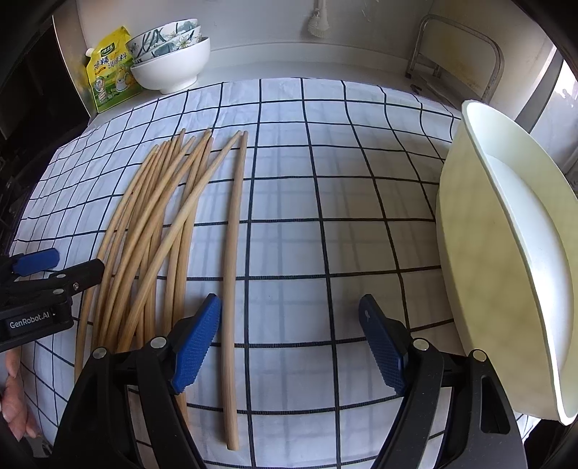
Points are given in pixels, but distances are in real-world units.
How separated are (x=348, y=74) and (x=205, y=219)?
0.337 m

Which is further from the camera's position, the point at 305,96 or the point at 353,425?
the point at 305,96

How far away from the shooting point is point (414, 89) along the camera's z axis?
10.70 inches

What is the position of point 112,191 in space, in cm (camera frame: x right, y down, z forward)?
(-17.3, -5.4, 16.0)

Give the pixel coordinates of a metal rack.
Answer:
(459, 58)

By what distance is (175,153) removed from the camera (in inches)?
6.79

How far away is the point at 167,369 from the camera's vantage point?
62mm

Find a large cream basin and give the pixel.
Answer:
(506, 260)

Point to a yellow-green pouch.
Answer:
[110,78]

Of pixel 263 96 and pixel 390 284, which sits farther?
pixel 263 96

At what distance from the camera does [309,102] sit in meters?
0.205

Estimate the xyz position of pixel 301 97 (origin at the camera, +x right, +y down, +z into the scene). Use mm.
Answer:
(13, -162, 204)

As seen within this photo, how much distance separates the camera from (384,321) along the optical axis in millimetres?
87

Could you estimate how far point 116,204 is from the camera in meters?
0.152

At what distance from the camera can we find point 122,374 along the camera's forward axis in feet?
0.181

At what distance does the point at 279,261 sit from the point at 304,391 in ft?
0.253

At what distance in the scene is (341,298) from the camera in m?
0.122

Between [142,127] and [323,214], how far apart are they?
0.247 m

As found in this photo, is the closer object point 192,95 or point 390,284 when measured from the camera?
point 390,284

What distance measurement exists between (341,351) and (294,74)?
36.3 cm
